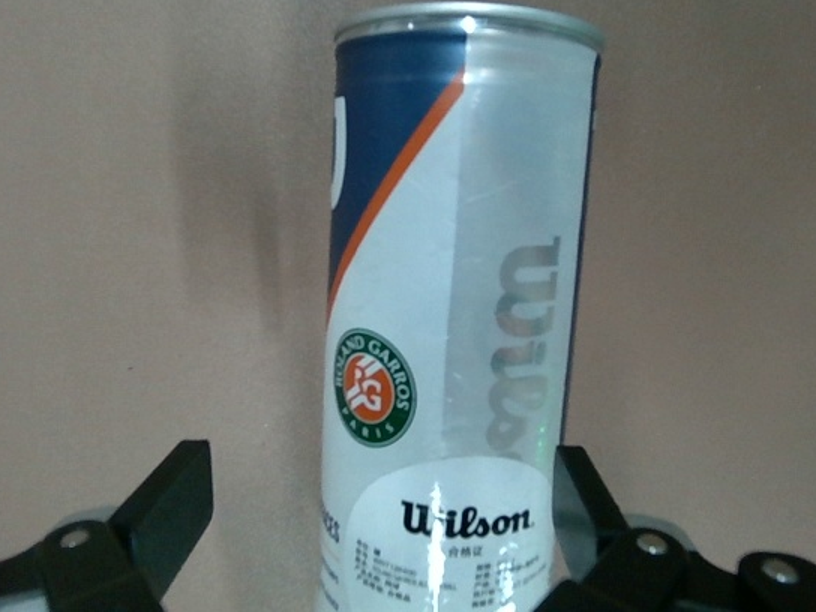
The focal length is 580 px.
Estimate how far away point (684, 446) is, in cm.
22.8
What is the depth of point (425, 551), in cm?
14.8
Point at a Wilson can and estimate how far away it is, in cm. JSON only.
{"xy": [453, 314], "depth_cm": 13.9}
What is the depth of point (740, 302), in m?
0.220
